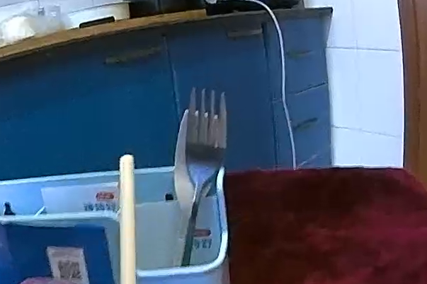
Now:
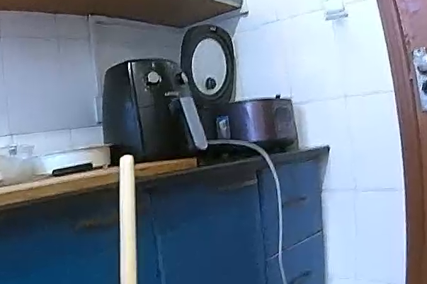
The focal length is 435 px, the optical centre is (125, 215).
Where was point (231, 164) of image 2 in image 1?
[240, 15]
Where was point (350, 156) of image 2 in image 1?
[351, 17]
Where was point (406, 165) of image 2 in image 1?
[402, 28]
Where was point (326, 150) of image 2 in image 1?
[329, 10]
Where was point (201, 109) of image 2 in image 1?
out of view
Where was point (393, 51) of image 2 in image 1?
out of view
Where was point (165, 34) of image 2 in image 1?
out of view
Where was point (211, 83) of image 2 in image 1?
out of view
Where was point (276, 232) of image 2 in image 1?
[281, 79]
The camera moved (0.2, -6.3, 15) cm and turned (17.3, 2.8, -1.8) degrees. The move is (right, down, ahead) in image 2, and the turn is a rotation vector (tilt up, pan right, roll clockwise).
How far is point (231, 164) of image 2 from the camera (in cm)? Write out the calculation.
Same point in image 1: (240, 15)
Lens distortion: too large to triangulate
Estimated depth ≈ 94.3 cm
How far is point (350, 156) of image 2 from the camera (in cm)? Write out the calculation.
Same point in image 1: (351, 17)
Lens distortion: too large to triangulate
Estimated depth ≈ 122.3 cm
